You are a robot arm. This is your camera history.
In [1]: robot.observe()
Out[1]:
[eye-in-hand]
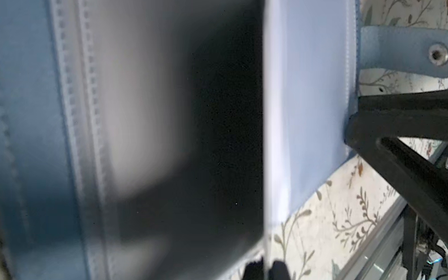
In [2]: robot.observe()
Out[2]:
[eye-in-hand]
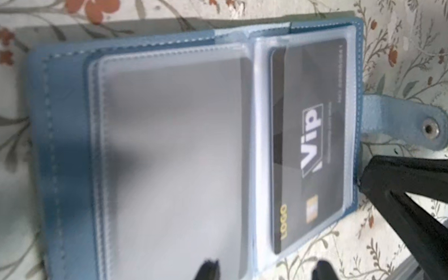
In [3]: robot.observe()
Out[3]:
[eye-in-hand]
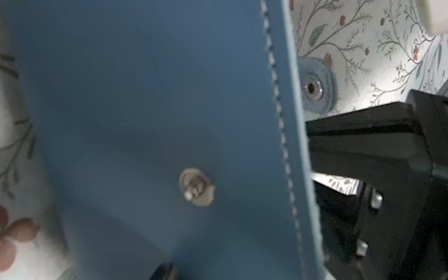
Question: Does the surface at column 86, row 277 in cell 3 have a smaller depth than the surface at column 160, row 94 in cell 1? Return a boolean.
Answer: False

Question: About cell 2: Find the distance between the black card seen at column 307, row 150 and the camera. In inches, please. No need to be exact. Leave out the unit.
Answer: 7

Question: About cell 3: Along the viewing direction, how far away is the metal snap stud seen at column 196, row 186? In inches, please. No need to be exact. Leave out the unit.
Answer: 3

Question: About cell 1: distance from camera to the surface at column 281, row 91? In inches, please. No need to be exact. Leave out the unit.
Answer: 5

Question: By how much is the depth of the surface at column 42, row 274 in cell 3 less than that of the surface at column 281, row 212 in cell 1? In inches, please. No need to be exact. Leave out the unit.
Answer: 1

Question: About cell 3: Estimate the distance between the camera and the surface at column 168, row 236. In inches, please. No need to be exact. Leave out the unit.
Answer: 4

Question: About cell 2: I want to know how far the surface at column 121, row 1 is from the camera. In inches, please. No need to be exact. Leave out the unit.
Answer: 5

